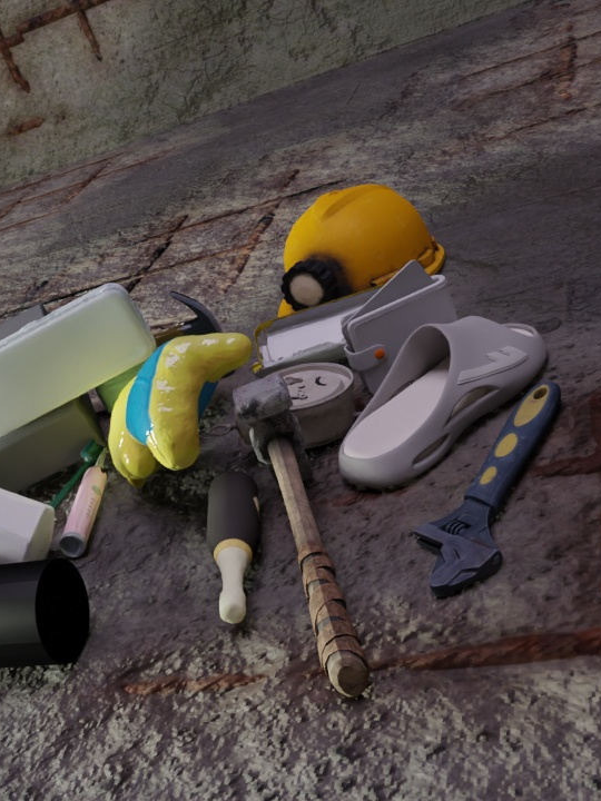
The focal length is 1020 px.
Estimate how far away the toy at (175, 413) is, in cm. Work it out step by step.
Edges: (218, 332), (137, 487)
True size across the view ≈ 16.9 cm
Apparent size = √((218 − 137)² + (487 − 332)²) = 175 px
Distance from the camera = focal length × true size / apparent size = 1020 × 16.9 / 175 = 98.5 cm
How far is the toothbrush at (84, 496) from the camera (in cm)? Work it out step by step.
Edges: (104, 448), (68, 557)
True size across the view ≈ 12.2 cm
Apparent size = √((104 − 68)² + (557 − 448)²) = 115 px
Distance from the camera = focal length × true size / apparent size = 1020 × 12.2 / 115 = 108.2 cm
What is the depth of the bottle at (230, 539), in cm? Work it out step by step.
Edges: (233, 471), (233, 625)
True size across the view ≈ 13.0 cm
Apparent size = 625 − 471 = 154 px
Distance from the camera = focal length × true size / apparent size = 1020 × 13.0 / 154 = 86.1 cm
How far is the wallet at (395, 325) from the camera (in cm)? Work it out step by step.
Edges: (349, 364), (446, 278)
True size across the view ≈ 13.1 cm
Apparent size = √((446 − 349)² + (364 − 278)²) = 130 px
Distance from the camera = focal length × true size / apparent size = 1020 × 13.1 / 130 = 102.8 cm
